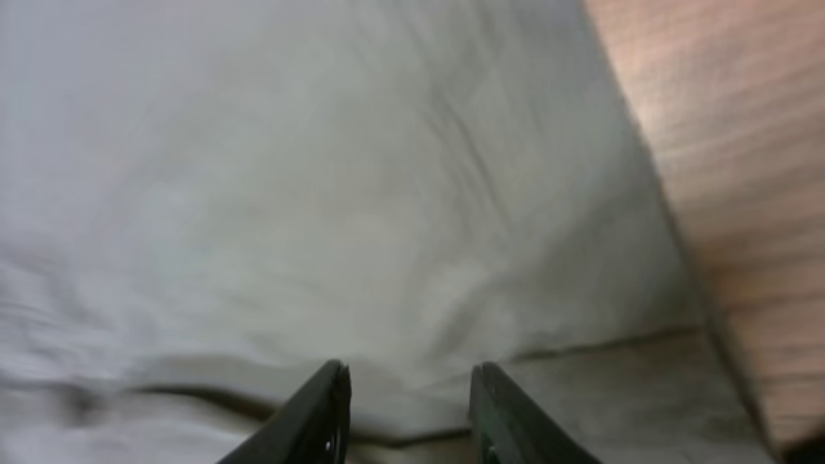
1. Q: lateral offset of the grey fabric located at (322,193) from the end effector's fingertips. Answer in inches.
1.5 inches to the left
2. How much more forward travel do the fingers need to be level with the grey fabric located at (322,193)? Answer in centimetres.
10.0 centimetres
